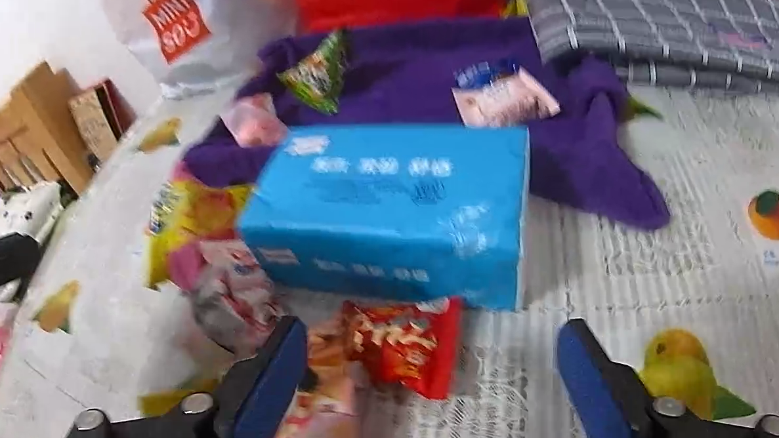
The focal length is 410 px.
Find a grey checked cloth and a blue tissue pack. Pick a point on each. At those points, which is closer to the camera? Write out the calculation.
Grey checked cloth: pixel (680, 11), depth ≈ 32.2 cm
Blue tissue pack: pixel (403, 212), depth ≈ 19.1 cm
Depths: 19.1 < 32.2
Closer: blue tissue pack
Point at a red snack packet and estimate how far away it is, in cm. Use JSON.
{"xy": [403, 343], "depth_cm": 18.3}
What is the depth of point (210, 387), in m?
0.200
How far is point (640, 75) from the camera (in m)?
0.315
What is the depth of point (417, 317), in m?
0.196
